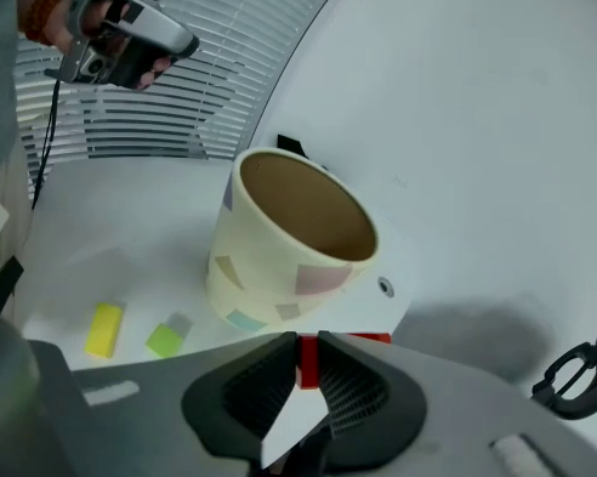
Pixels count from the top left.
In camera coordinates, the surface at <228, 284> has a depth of 18.2 cm.
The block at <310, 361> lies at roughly 9.9 cm from the camera.
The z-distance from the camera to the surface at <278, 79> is 37.6 cm.
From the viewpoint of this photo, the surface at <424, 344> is 47.4 cm away.
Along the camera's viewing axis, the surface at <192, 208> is 33.4 cm out.
